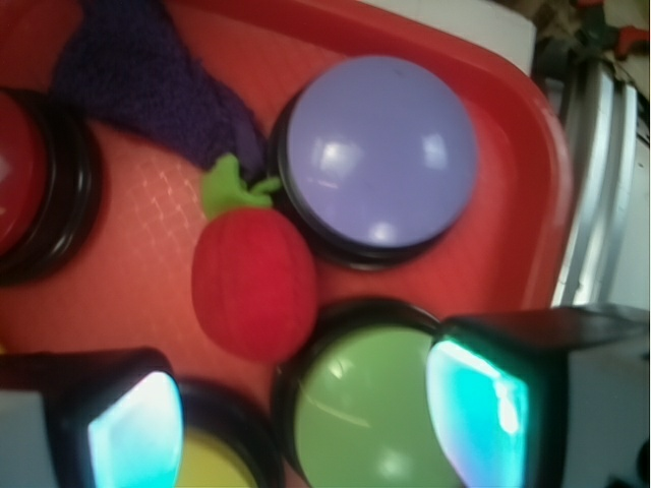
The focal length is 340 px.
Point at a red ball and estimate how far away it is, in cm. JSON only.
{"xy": [253, 286], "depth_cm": 10.3}
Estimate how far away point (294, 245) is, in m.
0.112
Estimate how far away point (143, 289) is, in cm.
14.3
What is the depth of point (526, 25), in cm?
16.8
